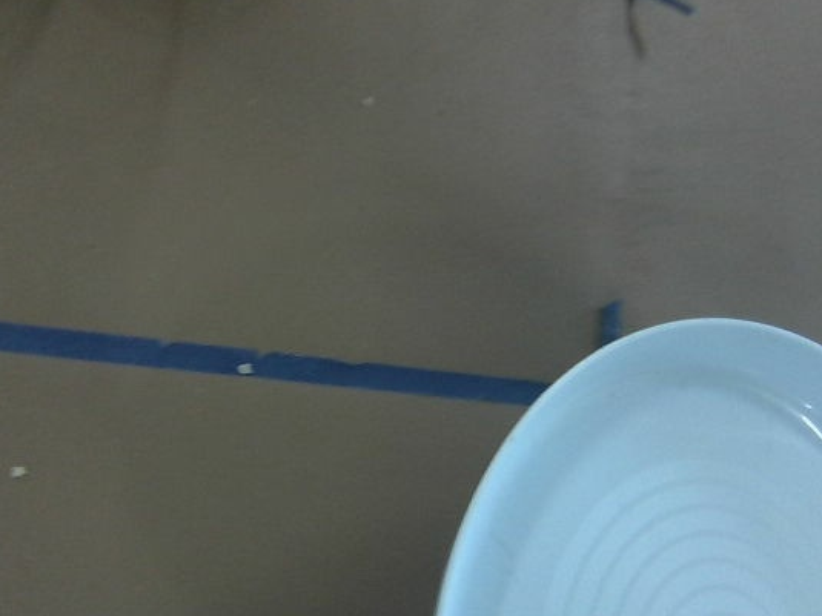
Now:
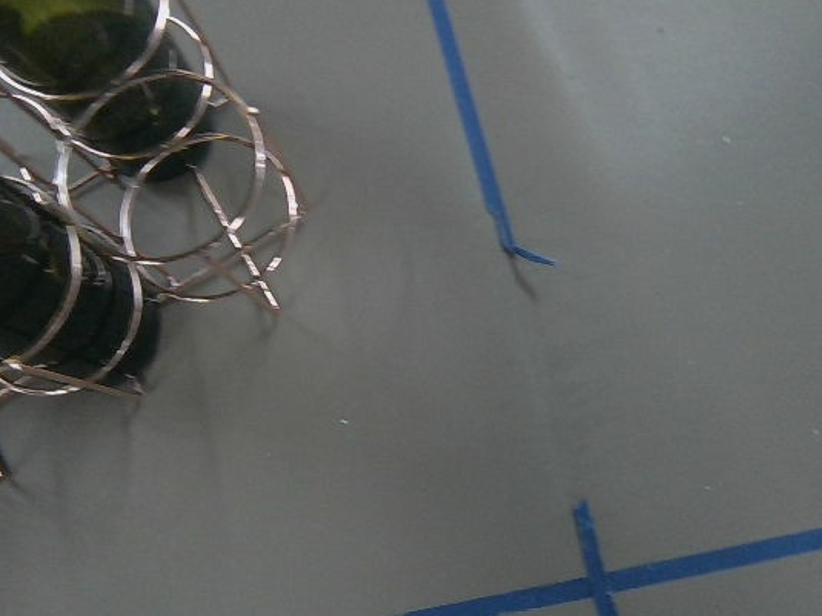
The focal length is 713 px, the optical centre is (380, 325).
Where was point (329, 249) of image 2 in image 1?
out of view
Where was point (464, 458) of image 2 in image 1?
[494, 204]
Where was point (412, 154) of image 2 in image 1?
out of view
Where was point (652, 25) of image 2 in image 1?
out of view
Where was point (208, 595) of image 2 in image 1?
[87, 248]
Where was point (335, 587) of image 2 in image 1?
[278, 300]
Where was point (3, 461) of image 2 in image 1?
out of view
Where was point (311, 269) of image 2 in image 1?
out of view
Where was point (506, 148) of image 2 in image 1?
out of view
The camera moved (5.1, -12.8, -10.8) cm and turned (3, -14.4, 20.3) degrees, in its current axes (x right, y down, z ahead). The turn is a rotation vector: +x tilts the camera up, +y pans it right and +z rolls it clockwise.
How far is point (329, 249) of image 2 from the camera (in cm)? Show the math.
Match in image 1: out of view, so can't triangulate
Depth by eye: about 40.6 cm
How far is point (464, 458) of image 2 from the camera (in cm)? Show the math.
Match in image 1: (494, 204)
Lens distortion: small
Without the rotation = (494, 204) rotated by (-3, 14.4, -20.3) degrees = (637, 168)
Parallax in y = 168 - 458 = -290 px
Pixels from centre = 168 - 325 = -157 px
Depth = (focal length * move down - pixels from centre * move ahead) / parallax = (713 * (-12.8) - (-157) * (-10.8)) / (-290) = (-9126.4 - 1695.6) / (-290) = -10822 / (-290) = 37.3 cm
